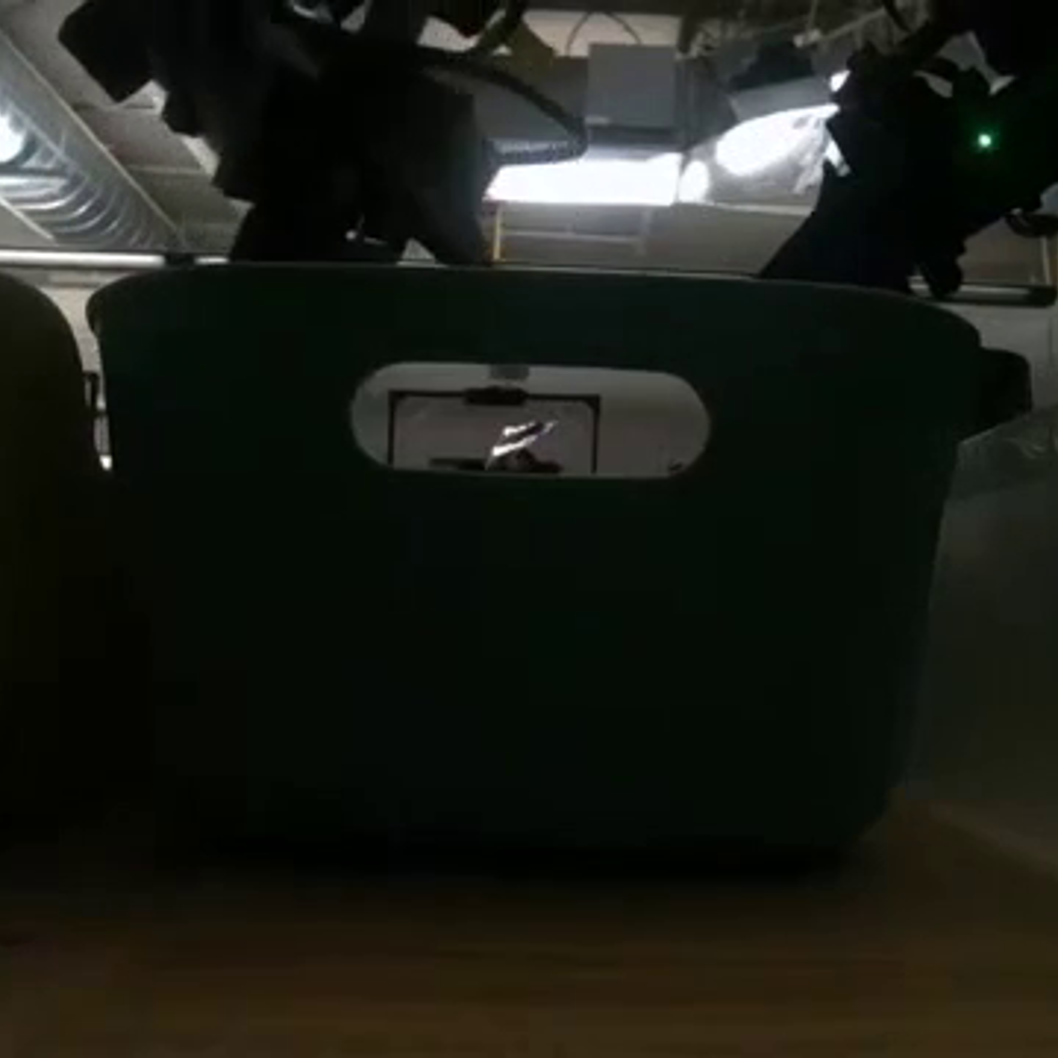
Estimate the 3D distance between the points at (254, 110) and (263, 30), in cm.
3.5
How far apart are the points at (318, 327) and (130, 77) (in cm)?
12.7
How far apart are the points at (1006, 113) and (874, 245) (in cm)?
9.0
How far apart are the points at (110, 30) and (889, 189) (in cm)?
32.9
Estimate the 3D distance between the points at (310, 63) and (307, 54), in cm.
0.6
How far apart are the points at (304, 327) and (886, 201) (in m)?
0.262
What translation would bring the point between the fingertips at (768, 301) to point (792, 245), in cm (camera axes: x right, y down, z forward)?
0.4, -2.0, -4.1
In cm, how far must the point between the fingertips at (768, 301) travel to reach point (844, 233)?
6.6
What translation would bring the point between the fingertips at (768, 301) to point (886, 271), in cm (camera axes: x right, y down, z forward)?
6.6, -1.6, -0.5
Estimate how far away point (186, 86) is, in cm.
33.9
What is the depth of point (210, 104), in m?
0.332
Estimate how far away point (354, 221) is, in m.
0.377
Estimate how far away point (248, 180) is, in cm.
33.3
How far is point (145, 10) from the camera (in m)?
0.350
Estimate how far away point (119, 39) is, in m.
0.378
